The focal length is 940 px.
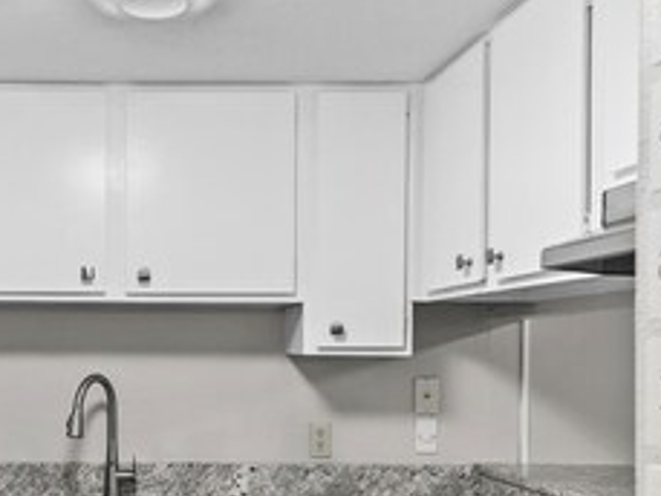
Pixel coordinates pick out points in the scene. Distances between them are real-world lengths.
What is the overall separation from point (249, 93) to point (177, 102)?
206 millimetres

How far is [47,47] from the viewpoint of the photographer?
2360 mm

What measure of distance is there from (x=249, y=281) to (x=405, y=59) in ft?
2.33

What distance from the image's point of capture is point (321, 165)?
2.78m

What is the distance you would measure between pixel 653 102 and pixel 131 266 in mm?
2047

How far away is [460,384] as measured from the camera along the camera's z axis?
121 inches

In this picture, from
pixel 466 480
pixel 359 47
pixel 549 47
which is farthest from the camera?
pixel 466 480

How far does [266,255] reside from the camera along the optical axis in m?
2.72

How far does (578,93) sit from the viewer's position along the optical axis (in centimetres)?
202

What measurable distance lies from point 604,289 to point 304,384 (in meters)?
0.89

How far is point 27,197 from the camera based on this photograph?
2.57 m

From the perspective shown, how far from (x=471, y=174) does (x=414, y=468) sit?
0.98 meters

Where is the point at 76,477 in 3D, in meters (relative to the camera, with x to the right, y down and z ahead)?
(-0.77, 0.70, 2.76)

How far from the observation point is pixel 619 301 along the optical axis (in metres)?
2.90

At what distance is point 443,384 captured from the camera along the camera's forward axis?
121 inches

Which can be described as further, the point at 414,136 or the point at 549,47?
the point at 414,136

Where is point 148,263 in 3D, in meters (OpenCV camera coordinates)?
(-0.51, 0.04, 2.64)

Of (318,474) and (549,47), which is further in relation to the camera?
(318,474)

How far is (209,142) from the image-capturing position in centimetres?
271

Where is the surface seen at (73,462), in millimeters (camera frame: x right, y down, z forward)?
(-782, 660, 2772)

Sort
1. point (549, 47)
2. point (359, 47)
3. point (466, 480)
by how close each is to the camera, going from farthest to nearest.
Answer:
point (466, 480) → point (359, 47) → point (549, 47)

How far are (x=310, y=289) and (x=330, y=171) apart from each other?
34 centimetres
